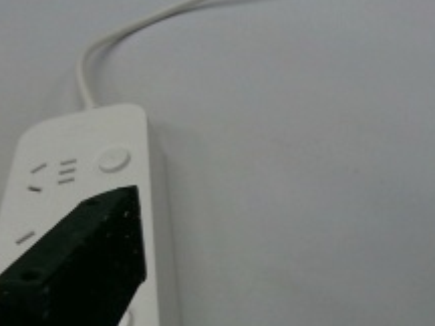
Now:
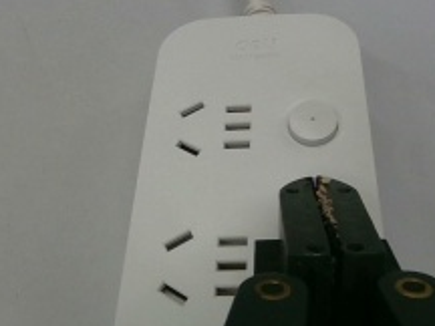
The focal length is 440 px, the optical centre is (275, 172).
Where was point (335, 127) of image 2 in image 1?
[126, 159]
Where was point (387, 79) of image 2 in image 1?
[186, 138]
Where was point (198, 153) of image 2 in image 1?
[40, 190]
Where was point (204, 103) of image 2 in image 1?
[46, 163]
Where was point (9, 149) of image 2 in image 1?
out of view
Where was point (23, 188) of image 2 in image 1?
out of view
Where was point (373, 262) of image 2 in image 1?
on the gripper
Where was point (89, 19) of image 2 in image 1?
out of view
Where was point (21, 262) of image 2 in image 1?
out of view
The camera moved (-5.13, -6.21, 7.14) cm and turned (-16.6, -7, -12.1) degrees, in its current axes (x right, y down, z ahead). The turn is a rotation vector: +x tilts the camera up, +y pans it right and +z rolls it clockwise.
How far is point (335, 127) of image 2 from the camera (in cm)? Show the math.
In image 1: (126, 159)
Lens distortion: small
With the camera's turn undone = (126, 159) rotated by (16.6, 7, 12.1) degrees = (196, 3)
Shift in x = 196 - 335 = -139 px
Pixels from centre = 196 - 275 = -79 px
Depth = (focal length × move right - pixels from centre × move ahead) / shift = (440 × (-5.13) - (-79) × 7.14) / (-139) = (-2257.2 - (-564.06)) / (-139) = -1693.14 / (-139) = 12.2 cm
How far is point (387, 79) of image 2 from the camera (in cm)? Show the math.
In image 1: (186, 138)
Lens distortion: small
With the camera's turn undone = (186, 138) rotated by (16.6, 7, 12.1) degrees = (260, -8)
Shift in x = 260 - 387 = -127 px
Pixels from centre = 260 - 275 = -15 px
Depth = (focal length × move right - pixels from centre × move ahead) / shift = (440 × (-5.13) - (-15) × 7.14) / (-127) = (-2257.2 - (-107.1)) / (-127) = -2150.1 / (-127) = 16.9 cm
